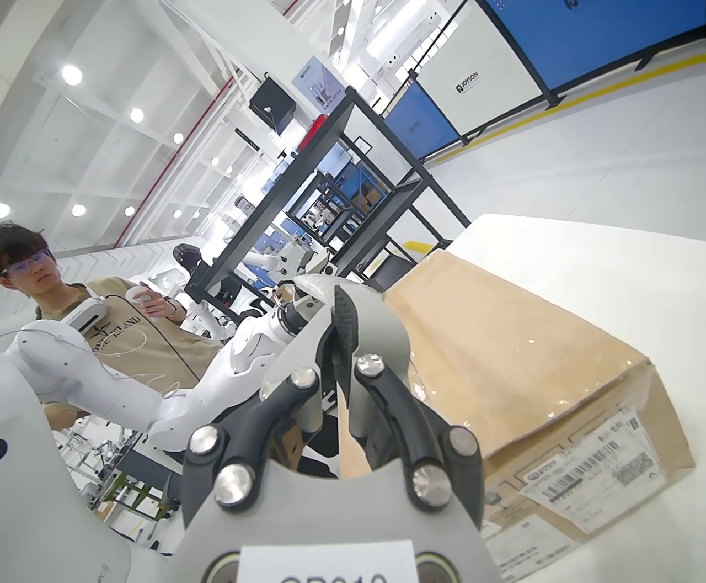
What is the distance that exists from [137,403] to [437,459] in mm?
656

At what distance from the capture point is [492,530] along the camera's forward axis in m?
0.189

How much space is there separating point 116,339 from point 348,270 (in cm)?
78.0

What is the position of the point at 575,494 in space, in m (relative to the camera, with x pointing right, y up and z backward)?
(0.162, -0.142, -0.178)

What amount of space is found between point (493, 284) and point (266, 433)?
266 mm

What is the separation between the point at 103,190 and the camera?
4601 mm

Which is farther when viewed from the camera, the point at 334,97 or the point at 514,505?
the point at 334,97

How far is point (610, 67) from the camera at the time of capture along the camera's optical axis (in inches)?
57.35

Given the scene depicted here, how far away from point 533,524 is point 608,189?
1.479 metres

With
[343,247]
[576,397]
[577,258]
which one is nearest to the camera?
[576,397]

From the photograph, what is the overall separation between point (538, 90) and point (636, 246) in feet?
7.807

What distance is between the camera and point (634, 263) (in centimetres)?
32.5

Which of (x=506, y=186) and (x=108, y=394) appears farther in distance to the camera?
(x=506, y=186)

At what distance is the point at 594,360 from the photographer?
15.7cm

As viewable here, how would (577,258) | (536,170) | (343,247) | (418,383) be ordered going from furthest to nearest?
(536,170) → (343,247) → (577,258) → (418,383)

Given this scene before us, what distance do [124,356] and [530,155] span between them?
95.47 inches

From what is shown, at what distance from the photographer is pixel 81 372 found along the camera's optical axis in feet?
1.543

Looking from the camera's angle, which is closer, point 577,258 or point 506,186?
point 577,258

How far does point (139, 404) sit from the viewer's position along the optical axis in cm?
52.1

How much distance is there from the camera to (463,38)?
1922 millimetres

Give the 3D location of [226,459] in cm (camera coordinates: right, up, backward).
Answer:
(-2.9, -4.1, -6.5)

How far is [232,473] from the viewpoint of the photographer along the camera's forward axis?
6.2 cm

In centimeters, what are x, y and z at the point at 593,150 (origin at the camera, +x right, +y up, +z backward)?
(129.2, 74.8, -129.9)
